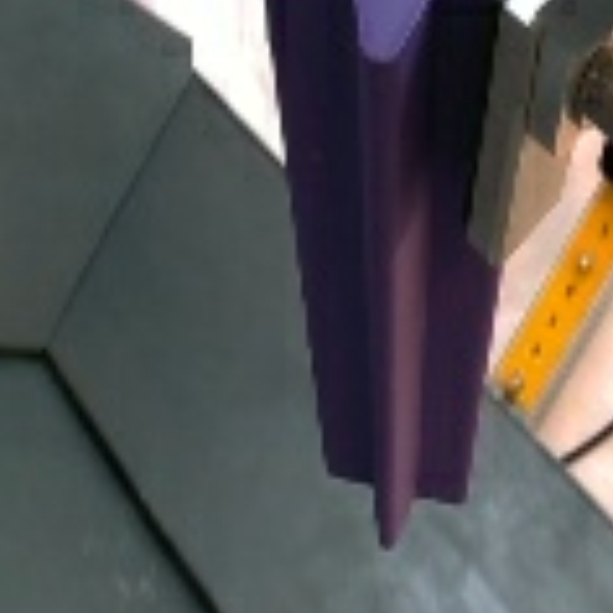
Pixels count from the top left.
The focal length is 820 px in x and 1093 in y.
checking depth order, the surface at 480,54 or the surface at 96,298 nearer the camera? the surface at 480,54
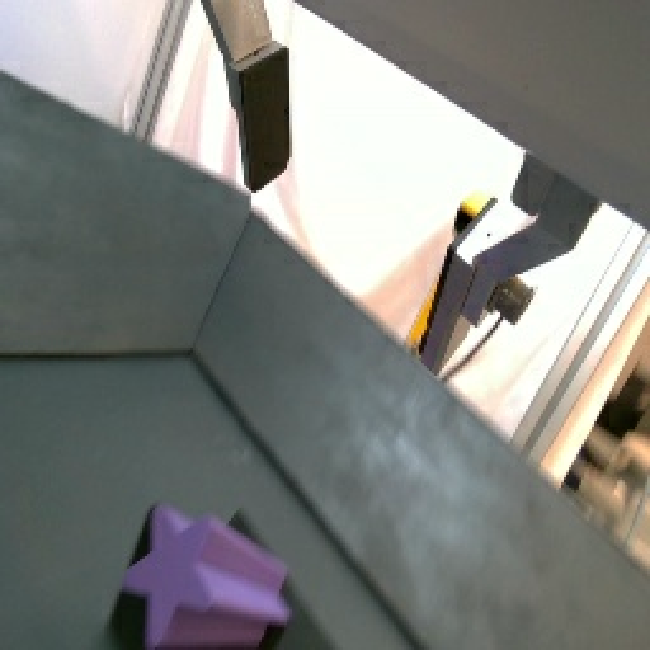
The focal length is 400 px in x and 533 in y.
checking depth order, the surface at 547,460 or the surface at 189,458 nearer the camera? the surface at 189,458
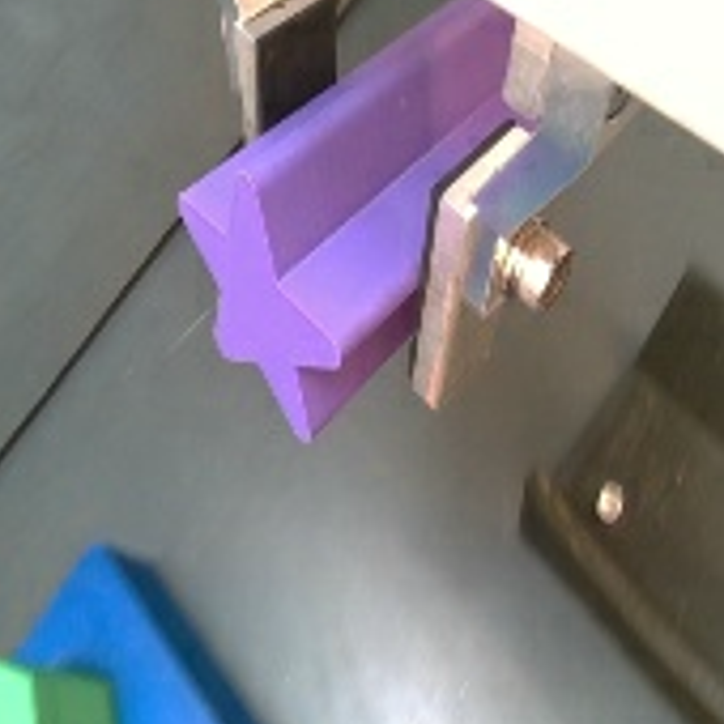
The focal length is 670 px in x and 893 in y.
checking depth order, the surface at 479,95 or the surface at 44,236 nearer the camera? the surface at 479,95
